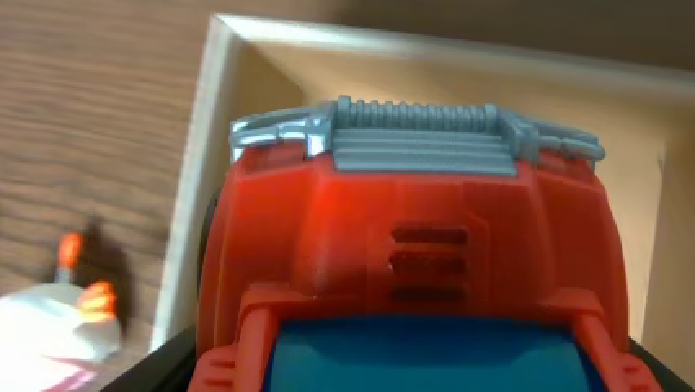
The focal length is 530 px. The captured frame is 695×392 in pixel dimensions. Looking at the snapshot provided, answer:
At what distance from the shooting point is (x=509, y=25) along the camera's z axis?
0.851 feet

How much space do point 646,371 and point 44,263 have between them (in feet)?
1.02

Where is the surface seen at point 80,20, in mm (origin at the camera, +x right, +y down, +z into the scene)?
(-149, -99, 307)

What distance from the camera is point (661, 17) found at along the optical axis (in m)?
0.24

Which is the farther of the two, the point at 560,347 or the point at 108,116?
the point at 108,116

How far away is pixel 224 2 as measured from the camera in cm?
29.1

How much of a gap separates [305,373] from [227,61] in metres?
0.13

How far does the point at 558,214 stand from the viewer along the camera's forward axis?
75mm

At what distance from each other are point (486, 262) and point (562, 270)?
0.01 m

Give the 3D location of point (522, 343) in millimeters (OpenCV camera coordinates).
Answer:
(23, 20, 70)

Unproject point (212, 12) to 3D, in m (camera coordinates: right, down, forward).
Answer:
(-0.073, -0.101, 0.292)

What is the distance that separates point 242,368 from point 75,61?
0.29 metres

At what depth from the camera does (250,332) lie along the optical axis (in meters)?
0.07

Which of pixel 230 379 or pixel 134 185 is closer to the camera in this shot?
pixel 230 379

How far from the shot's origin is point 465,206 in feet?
0.24

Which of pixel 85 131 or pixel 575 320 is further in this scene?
pixel 85 131

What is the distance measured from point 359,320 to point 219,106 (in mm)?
120

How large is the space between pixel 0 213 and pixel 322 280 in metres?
0.30

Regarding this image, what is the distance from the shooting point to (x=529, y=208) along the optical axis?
0.236 ft

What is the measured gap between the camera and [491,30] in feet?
0.86

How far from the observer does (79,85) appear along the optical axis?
0.30 meters
